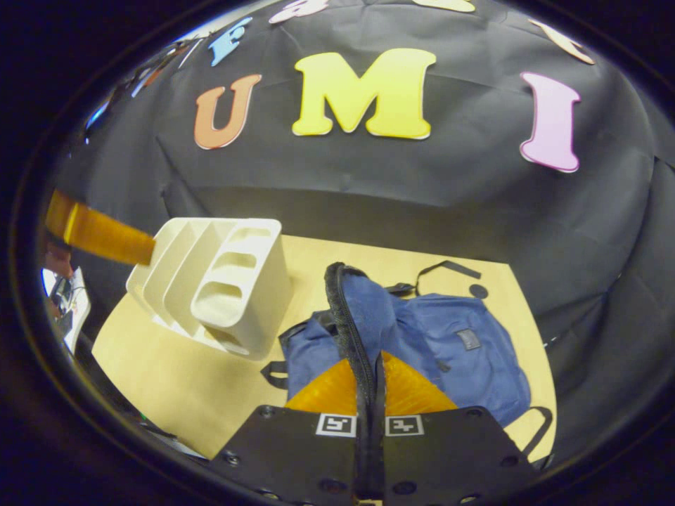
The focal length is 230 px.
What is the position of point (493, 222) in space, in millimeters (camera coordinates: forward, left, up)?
(499, -399, 102)

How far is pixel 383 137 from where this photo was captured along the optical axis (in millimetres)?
489

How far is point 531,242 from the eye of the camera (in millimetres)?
473

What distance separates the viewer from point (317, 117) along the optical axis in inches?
20.23

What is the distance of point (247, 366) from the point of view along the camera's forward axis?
0.37 metres

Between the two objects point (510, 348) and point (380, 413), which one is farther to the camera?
point (510, 348)

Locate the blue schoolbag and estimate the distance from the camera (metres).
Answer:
(464, 351), 0.295 metres

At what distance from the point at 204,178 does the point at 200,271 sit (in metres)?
0.52

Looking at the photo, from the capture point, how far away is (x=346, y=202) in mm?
627

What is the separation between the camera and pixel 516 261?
20.96 inches

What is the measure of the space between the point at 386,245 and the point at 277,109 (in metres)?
0.57

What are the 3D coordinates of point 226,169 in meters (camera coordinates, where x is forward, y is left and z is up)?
(0.677, 0.384, 0.326)

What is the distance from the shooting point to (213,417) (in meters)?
0.27

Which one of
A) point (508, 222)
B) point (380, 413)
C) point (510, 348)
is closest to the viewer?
point (380, 413)

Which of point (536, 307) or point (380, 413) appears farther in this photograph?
point (536, 307)

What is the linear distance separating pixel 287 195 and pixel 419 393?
26.94 inches

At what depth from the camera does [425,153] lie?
1.541ft

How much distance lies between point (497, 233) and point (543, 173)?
0.775ft
